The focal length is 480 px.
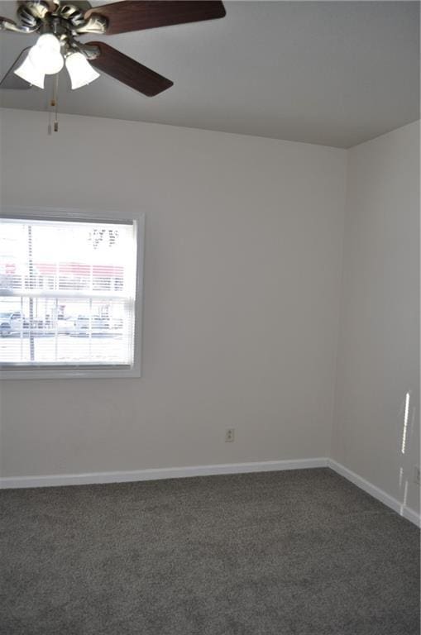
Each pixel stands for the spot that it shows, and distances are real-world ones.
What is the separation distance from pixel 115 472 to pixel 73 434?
436mm

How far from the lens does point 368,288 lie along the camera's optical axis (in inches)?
143

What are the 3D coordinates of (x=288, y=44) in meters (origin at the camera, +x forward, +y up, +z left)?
(2.21, 1.26, -0.36)

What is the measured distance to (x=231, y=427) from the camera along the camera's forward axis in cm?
386

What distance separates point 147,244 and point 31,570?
2210mm

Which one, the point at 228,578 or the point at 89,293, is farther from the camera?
the point at 89,293

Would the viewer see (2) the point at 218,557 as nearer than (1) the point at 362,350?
Yes

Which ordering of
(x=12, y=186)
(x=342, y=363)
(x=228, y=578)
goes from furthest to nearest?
(x=342, y=363), (x=12, y=186), (x=228, y=578)

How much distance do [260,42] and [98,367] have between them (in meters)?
2.36

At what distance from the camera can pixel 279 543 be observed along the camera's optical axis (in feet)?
9.33

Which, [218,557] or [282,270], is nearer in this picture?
[218,557]

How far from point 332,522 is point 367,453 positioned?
2.27 feet

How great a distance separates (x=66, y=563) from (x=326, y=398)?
2.39 meters

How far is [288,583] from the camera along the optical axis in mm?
2461

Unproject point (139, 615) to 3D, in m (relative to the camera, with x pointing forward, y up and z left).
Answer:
(2.19, -1.36, 0.32)

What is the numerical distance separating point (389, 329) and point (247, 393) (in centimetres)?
120

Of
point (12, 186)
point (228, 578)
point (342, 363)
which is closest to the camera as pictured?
point (228, 578)

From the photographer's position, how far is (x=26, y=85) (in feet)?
7.06

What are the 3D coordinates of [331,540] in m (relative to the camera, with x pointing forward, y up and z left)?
(2.89, -1.34, -0.73)

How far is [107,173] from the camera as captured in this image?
3480 millimetres

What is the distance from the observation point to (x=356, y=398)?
147 inches

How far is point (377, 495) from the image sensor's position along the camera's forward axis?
3455 mm

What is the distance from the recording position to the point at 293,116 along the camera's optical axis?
3217mm
